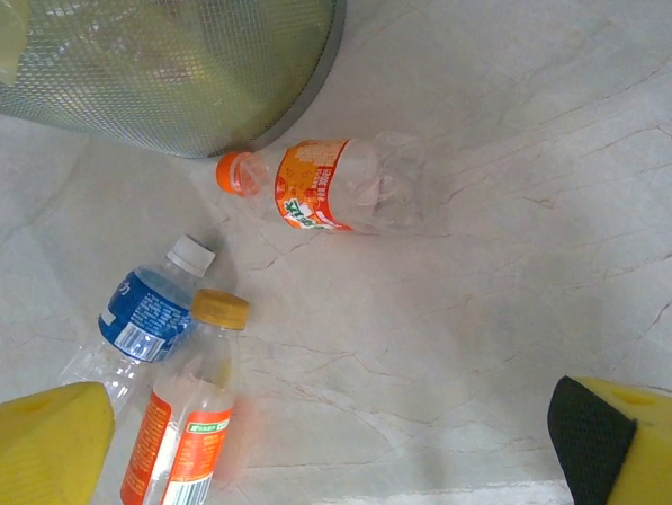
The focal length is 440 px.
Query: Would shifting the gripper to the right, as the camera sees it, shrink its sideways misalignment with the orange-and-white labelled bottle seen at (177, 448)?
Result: no
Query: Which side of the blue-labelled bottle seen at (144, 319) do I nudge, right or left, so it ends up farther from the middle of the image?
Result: right
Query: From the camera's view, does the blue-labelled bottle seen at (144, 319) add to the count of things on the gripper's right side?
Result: no
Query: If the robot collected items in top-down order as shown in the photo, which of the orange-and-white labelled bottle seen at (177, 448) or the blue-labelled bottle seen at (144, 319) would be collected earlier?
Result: the blue-labelled bottle
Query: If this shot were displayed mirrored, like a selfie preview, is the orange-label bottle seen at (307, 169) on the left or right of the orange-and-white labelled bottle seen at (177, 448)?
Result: left
